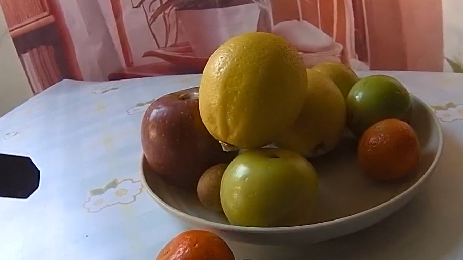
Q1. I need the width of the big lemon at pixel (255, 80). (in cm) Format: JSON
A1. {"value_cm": 5.3}

